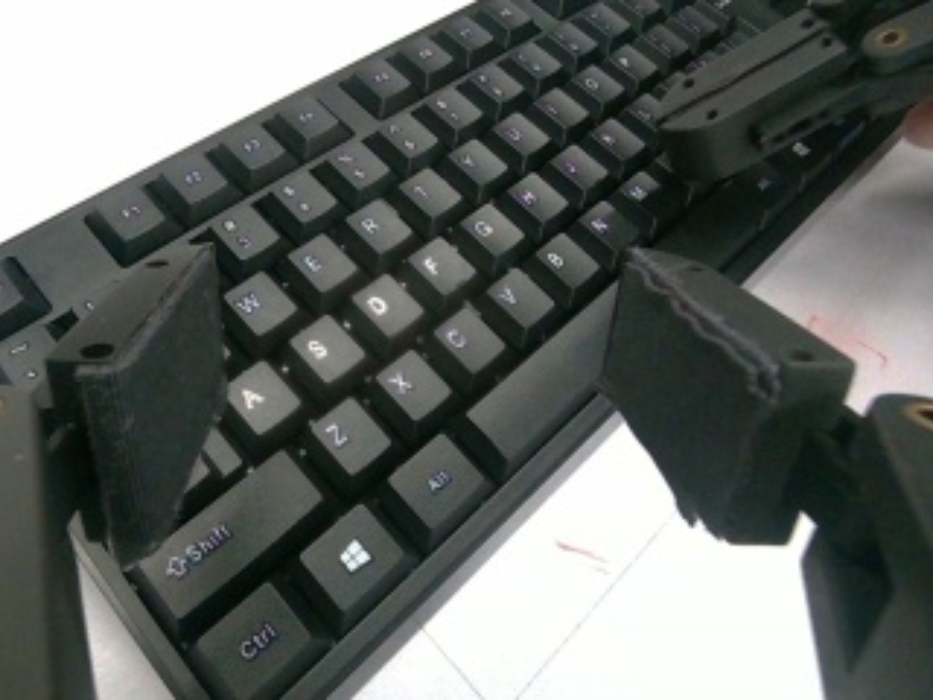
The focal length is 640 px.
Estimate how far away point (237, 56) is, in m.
0.220
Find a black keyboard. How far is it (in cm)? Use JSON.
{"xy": [421, 205], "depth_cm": 16.7}
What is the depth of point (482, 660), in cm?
13.6
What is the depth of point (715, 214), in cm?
18.1
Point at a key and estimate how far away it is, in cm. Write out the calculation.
Pixel: (435, 491)
Opposite edges: (400, 525), (464, 461)
Apparent span = √((464 - 400)² + (525 - 461)²) = 91 px
Real span ≈ 1.9 cm
Distance = focal length × real span / apparent span = 640 × 1.9 / 91 = 13.4 cm
